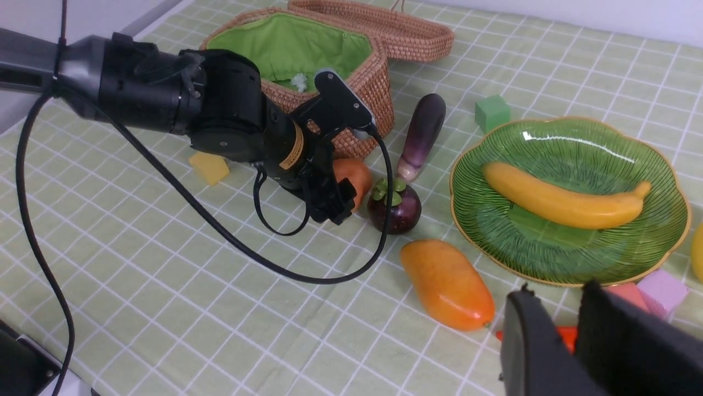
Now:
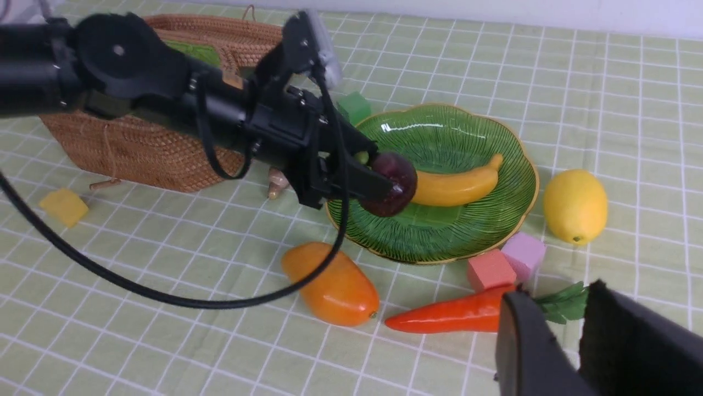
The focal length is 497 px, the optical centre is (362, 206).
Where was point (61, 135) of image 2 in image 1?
hidden
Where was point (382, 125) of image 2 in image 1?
[522, 133]
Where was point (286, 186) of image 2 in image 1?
[412, 180]
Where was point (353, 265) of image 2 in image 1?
[472, 270]
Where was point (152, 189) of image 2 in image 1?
hidden
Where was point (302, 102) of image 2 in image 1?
moved
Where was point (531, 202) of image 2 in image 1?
[678, 239]
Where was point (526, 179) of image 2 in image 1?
[675, 213]
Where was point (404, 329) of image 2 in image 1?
hidden
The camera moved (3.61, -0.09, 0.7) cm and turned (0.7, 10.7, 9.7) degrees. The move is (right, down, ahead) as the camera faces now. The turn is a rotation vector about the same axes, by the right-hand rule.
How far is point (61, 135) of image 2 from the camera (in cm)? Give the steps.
Same point in image 1: hidden, so can't triangulate
Depth by eye ≈ 65.0 cm
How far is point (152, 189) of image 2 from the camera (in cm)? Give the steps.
Same point in image 1: hidden, so can't triangulate
Depth by eye ≈ 67.6 cm
